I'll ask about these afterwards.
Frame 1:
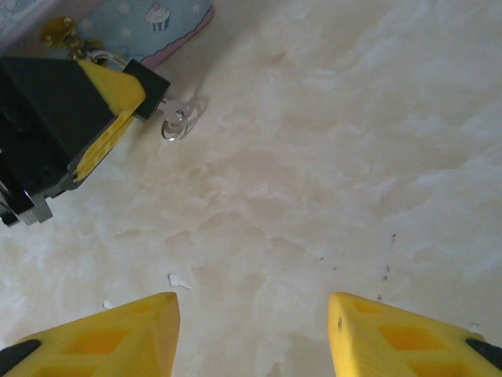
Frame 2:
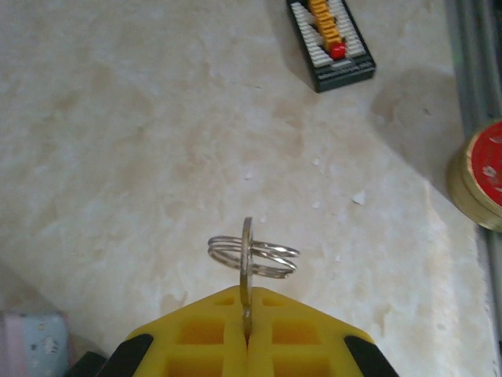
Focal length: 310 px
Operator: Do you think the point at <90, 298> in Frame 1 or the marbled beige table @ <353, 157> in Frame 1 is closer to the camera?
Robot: the marbled beige table @ <353, 157> in Frame 1
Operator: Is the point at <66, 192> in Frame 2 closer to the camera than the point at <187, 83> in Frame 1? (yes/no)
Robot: no
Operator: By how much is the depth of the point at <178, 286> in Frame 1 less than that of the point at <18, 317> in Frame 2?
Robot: 7.9 cm
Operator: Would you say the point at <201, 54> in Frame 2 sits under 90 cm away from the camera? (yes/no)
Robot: yes
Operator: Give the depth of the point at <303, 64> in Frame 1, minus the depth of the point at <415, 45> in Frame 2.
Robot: -16.4 cm
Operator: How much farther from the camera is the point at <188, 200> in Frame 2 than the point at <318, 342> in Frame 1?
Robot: 18.3 cm
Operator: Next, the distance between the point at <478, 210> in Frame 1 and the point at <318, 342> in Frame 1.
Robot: approximately 10.0 cm
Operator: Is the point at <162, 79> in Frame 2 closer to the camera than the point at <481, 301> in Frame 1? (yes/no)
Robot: no
